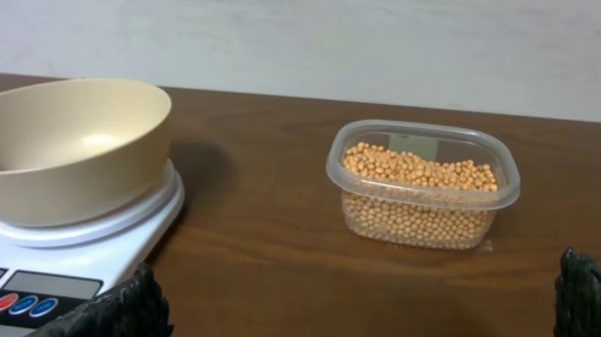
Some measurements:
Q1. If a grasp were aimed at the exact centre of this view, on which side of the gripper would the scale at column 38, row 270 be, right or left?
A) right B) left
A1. B

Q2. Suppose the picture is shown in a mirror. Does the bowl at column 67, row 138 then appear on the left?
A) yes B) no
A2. B

